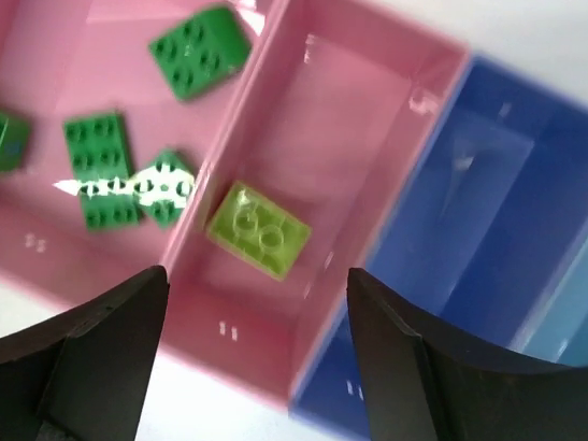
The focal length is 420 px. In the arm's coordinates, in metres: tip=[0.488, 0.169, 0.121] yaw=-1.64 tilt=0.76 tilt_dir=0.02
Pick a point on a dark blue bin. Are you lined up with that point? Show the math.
Dark blue bin: at (500, 207)
Going straight down, the gripper lands at: (273, 243)
Gap right in the picture ≈ 0.124 m
Gap up in the picture ≈ 0.019 m
Picture right, in the arm's axes = (cos(yaw), sin(yaw)) = (cos(-1.64), sin(-1.64)) = (-0.069, -0.998)
Picture up, in the arm's axes = (-sin(yaw), cos(yaw)) = (0.998, -0.069)
Move = gap right × picture right + gap up × picture up = 0.124 × (-0.069, -0.998) + 0.019 × (0.998, -0.069) = (0.010, -0.125) m
New position = tip + move = (0.488, 0.169) + (0.010, -0.125) = (0.498, 0.044) m
Length of the move = √(0.010² + (-0.125)²) = 0.125 m
Lined up (within 0.02 m)? 0.125 ≥ 0.02, so no
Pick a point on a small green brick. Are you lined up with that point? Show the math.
Small green brick: at (256, 230)
Going straight down, the gripper lands at: (273, 243)
Gap right in the picture ≈ -0.009 m
Gap up in the picture ≈ 0.006 m
Picture right, in the arm's axes = (cos(yaw), sin(yaw)) = (cos(-1.64), sin(-1.64)) = (-0.069, -0.998)
Picture up, in the arm's axes = (-sin(yaw), cos(yaw)) = (0.998, -0.069)
Move = gap right × picture right + gap up × picture up = -0.009 × (-0.069, -0.998) + 0.006 × (0.998, -0.069) = (0.007, 0.009) m
New position = tip + move = (0.488, 0.169) + (0.007, 0.009) = (0.495, 0.178) m
Length of the move = √(0.007² + 0.009²) = 0.011 m
Lined up (within 0.02 m)? 0.011 < 0.02, so yes
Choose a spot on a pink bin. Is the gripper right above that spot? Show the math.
Pink bin: at (325, 121)
Going straight down, the gripper lands at: (273, 243)
Gap right in the picture ≈ 0.027 m
Gap up in the picture ≈ 0.065 m
Picture right, in the arm's axes = (cos(yaw), sin(yaw)) = (cos(-1.64), sin(-1.64)) = (-0.069, -0.998)
Picture up, in the arm's axes = (-sin(yaw), cos(yaw)) = (0.998, -0.069)
Move = gap right × picture right + gap up × picture up = 0.027 × (-0.069, -0.998) + 0.065 × (0.998, -0.069) = (0.063, -0.031) m
New position = tip + move = (0.488, 0.169) + (0.063, -0.031) = (0.551, 0.138) m
Length of the move = √(0.063² + (-0.031)²) = 0.070 m
Lined up (within 0.02 m)? 0.070 ≥ 0.02, so no
